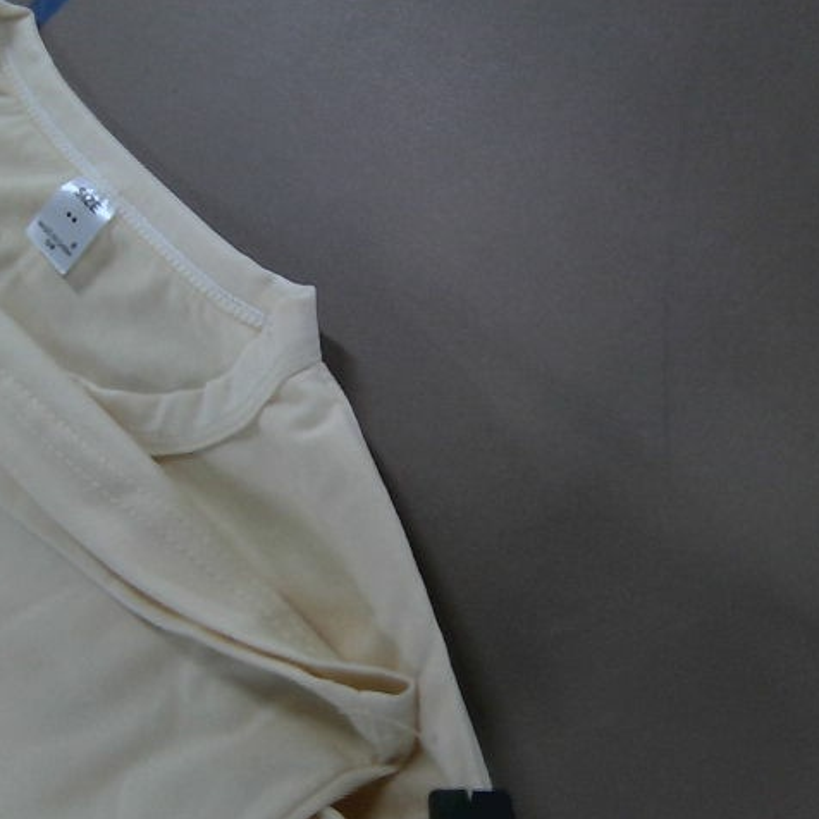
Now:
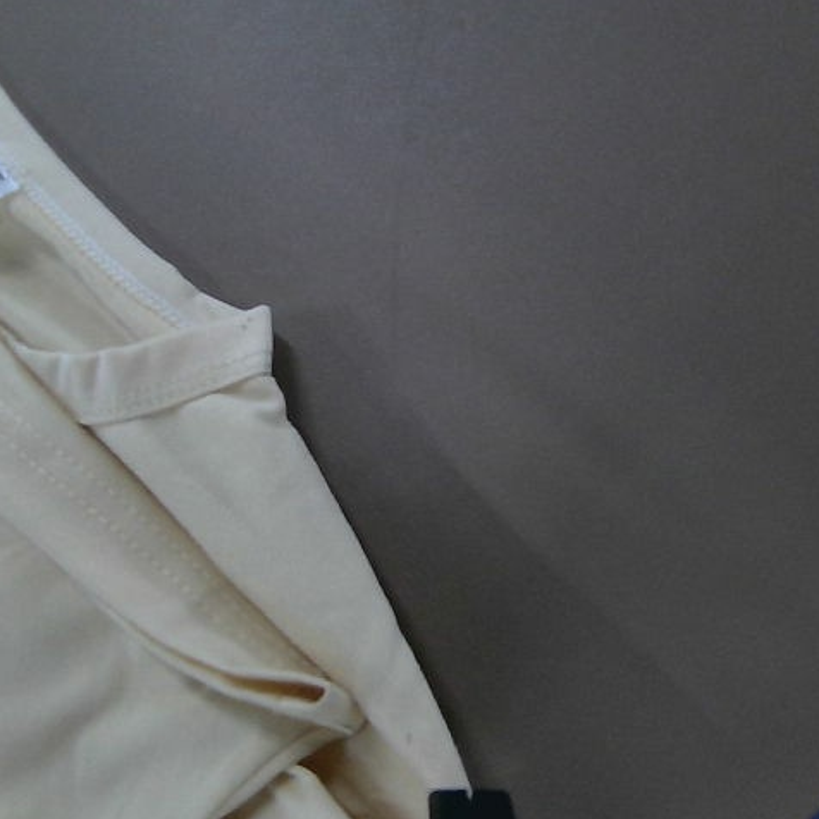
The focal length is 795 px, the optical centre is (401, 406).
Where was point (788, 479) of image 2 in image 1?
out of view
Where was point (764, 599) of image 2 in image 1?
out of view
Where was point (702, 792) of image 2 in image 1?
out of view
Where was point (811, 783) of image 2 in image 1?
out of view
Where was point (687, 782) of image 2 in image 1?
out of view
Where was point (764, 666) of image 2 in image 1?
out of view
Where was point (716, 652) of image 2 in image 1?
out of view
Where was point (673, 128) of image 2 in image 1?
out of view
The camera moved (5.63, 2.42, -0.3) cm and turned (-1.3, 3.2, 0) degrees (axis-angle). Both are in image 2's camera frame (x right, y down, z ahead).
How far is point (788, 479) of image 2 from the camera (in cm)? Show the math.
Match in image 1: out of view, so can't triangulate
Estimated depth ≈ 18.9 cm
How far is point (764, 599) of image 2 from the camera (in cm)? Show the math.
Match in image 1: out of view, so can't triangulate
Estimated depth ≈ 18.6 cm
